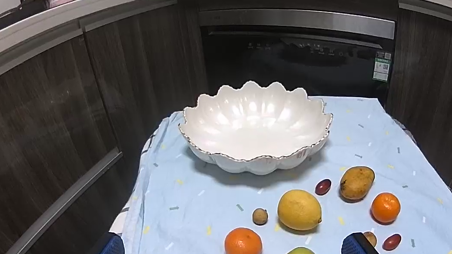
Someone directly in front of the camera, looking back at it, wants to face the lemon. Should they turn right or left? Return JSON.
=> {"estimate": "left"}
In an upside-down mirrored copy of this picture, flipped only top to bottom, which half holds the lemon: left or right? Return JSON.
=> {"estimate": "right"}
